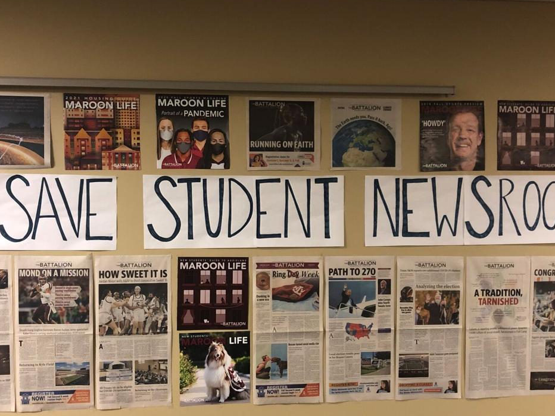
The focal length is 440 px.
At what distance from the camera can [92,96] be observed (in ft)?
4.41

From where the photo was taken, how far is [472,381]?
144 cm

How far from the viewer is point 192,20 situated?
136 centimetres

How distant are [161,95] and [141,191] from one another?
11.9 inches

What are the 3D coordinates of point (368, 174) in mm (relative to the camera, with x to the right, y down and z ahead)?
(294, -106, 1417)

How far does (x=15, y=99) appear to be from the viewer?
4.34 feet

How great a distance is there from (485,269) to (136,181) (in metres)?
1.16

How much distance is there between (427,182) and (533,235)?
40 cm

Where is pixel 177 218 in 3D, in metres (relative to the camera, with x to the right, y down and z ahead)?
(-0.31, 0.03, 1.36)

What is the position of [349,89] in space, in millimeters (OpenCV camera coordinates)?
(223, -368, 1379)

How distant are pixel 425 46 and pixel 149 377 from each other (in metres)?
1.37

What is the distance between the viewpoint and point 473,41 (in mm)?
1441

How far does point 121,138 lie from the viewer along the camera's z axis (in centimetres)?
135

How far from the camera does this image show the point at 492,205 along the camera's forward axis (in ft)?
4.73

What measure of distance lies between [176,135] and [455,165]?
90cm

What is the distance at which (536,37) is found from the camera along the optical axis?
4.77ft

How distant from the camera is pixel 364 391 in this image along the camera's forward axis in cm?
142

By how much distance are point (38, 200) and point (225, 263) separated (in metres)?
0.60
